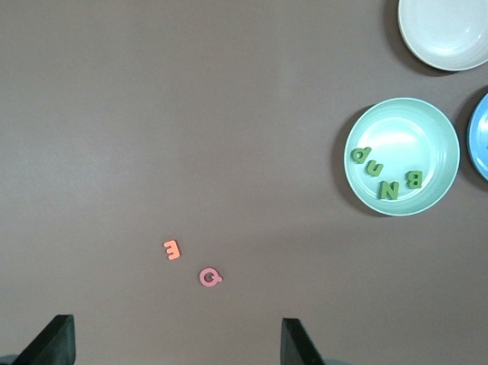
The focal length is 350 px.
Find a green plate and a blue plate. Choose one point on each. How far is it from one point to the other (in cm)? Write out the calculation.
Green plate: at (402, 148), depth ≈ 60.7 cm
Blue plate: at (474, 148), depth ≈ 59.7 cm
Gap across the image ≈ 11.9 cm
Depth gap = 60.7 - 59.7 = 1.0 cm
Distance = √(gap across the image² + depth gap²) = √(11.9² + 1.0²) = 11.9 cm
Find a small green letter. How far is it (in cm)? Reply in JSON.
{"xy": [359, 153], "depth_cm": 59.9}
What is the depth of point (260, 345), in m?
0.633
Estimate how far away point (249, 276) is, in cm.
62.3
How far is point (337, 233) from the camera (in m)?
0.620
